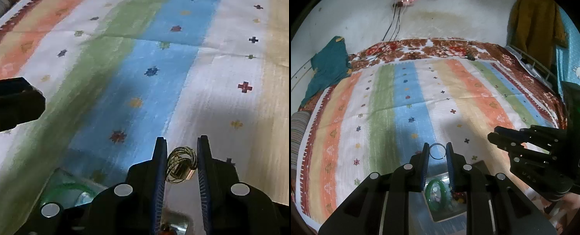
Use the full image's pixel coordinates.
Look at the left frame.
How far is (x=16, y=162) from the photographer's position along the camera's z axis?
12.09 inches

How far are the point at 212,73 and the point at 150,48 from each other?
11.9cm

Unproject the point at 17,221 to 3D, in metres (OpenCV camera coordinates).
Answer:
(-0.169, 0.136, 0.256)

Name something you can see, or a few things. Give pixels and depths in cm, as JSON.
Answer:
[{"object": "small gold coiled earring", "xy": [180, 166], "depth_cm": 12.0}]

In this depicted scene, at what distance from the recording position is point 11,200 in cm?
27.4

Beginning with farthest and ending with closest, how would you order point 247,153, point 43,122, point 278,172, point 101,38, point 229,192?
point 101,38, point 43,122, point 247,153, point 278,172, point 229,192

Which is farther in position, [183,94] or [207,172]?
[183,94]

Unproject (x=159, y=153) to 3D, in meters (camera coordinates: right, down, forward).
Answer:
(0.007, 0.016, 0.109)

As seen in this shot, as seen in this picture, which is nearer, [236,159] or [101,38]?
[236,159]

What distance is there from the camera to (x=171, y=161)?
0.12 meters

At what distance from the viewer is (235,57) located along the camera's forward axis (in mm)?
335

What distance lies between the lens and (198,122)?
0.29 m

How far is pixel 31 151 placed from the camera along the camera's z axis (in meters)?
0.31

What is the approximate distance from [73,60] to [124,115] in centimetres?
16.4

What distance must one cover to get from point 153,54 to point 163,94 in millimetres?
87

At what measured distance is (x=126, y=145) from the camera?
30.0 centimetres

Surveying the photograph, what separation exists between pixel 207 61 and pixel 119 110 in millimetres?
149

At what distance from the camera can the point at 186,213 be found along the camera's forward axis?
237mm
